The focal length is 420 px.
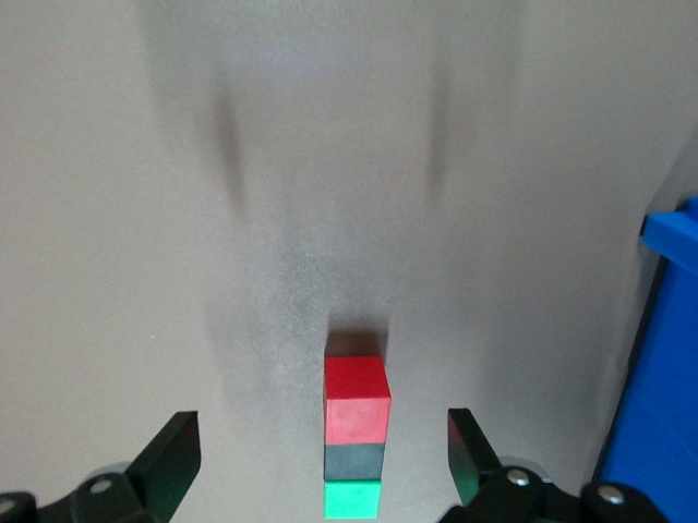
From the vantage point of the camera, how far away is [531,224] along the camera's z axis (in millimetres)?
223

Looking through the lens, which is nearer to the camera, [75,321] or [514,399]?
[75,321]

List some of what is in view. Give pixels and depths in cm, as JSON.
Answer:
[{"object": "blue plastic bin", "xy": [659, 381], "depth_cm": 24.4}, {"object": "matte brown table", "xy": [131, 217], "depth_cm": 20.9}, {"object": "small red cube", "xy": [357, 399], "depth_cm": 22.2}]

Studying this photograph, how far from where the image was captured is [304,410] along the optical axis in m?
0.274

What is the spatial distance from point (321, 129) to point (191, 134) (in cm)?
6.0

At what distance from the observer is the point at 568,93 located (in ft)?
0.635

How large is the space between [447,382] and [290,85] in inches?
7.76

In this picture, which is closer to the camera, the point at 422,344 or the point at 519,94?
the point at 519,94

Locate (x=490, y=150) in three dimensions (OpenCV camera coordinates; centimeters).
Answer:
(6.7, -5.4, 20.4)

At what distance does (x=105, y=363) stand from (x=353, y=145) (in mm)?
193

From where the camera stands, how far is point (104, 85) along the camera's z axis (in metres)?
0.182

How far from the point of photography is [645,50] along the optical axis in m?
0.187

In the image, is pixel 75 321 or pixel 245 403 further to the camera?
pixel 245 403

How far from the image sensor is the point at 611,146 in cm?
20.6

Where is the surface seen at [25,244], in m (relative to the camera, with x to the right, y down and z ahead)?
(-0.166, -0.010, 0.213)

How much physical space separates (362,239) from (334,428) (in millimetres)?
105

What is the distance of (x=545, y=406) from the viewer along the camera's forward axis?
284 millimetres

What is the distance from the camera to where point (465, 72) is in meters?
0.187
